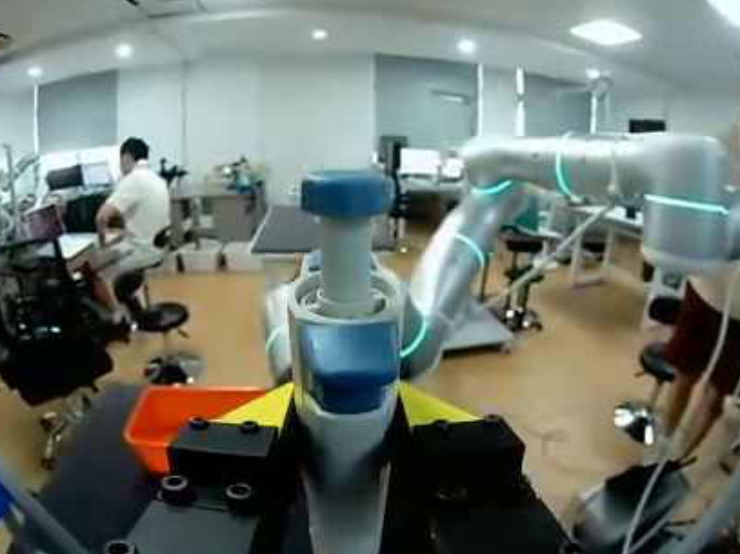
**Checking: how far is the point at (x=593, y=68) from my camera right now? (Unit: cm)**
420.4cm

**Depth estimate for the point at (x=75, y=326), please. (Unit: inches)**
54.9in

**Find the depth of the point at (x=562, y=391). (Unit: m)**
1.962m

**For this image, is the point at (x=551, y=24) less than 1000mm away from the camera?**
No

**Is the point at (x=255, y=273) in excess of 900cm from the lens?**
No

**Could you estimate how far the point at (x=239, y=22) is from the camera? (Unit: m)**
3.061m

